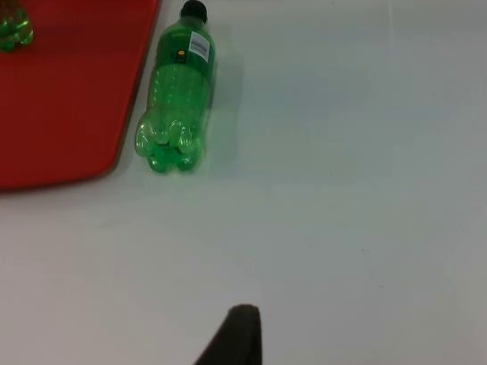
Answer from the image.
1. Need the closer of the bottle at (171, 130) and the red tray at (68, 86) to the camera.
the bottle
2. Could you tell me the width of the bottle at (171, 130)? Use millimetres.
approx. 58 mm
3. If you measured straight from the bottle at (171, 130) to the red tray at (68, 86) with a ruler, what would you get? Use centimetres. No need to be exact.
approx. 18 cm
